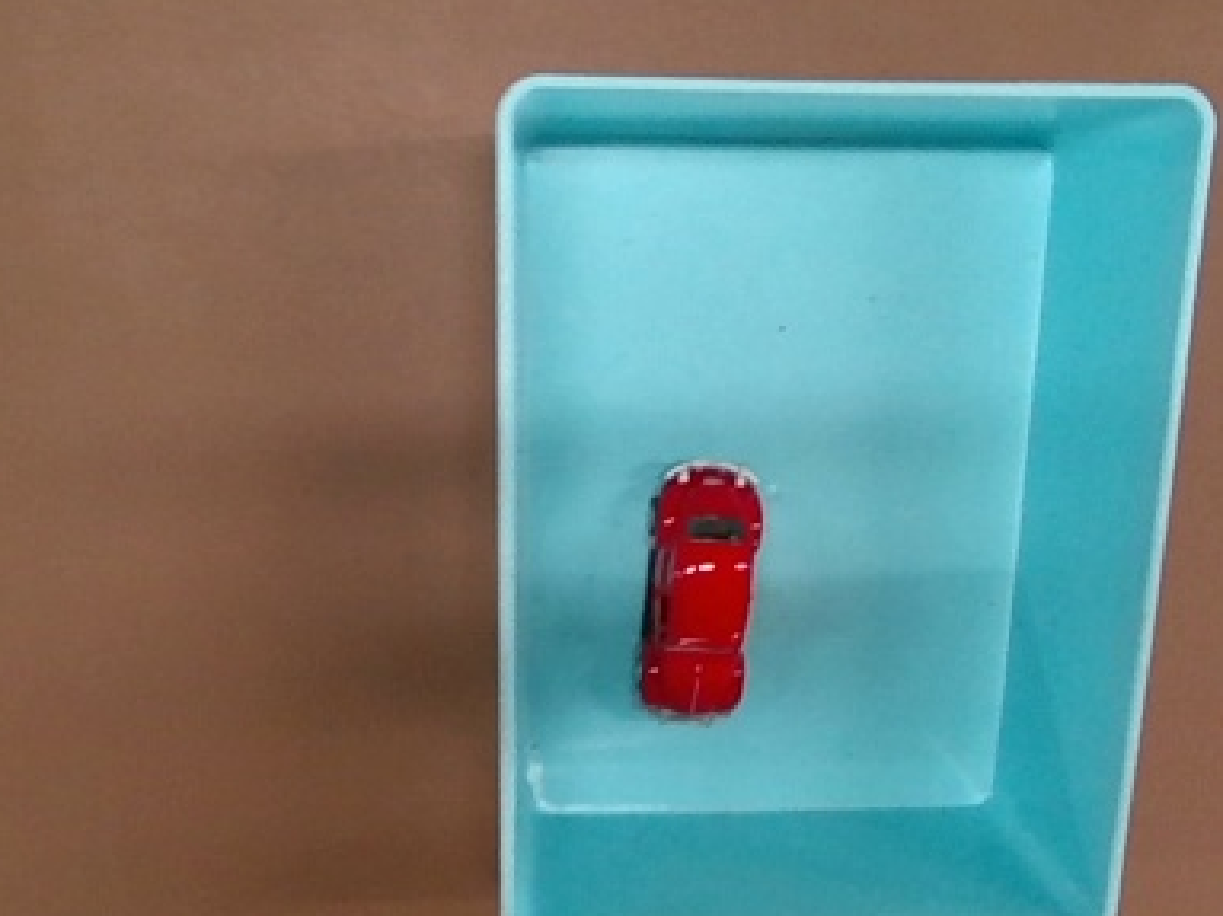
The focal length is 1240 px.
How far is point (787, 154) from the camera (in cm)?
49.8
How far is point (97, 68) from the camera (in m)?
0.478
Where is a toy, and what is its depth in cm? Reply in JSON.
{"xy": [694, 585], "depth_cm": 49.8}
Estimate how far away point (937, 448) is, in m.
0.531
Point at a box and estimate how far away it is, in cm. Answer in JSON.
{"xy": [1109, 496], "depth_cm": 47.1}
